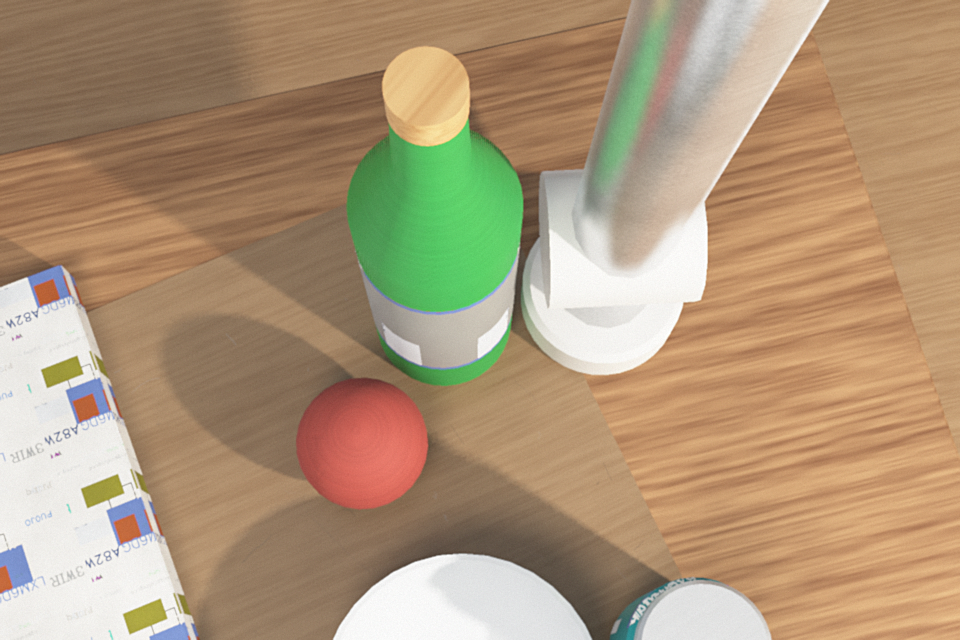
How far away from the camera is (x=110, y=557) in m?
0.680

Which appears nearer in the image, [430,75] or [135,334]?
[430,75]

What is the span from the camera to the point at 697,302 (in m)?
0.745

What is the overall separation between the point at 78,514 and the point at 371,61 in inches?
37.45

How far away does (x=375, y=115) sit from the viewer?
775 mm

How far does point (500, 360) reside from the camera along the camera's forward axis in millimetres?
735

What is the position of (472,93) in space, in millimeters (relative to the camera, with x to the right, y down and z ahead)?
(-4, -135, 779)

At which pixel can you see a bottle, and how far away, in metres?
(436,226), 0.521 metres

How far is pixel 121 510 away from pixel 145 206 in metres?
0.181

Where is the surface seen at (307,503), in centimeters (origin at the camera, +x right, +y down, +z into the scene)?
(-9.4, 10.0, 71.2)

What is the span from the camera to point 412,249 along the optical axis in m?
0.534

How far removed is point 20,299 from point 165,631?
199 mm

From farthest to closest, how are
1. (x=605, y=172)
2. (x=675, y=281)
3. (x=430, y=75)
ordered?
(x=675, y=281) > (x=605, y=172) > (x=430, y=75)

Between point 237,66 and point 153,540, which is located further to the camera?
point 237,66

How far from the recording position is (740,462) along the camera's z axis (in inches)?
28.36

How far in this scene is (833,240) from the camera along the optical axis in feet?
2.479

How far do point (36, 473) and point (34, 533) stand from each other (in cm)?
3.2

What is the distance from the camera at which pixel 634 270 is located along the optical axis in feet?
1.960
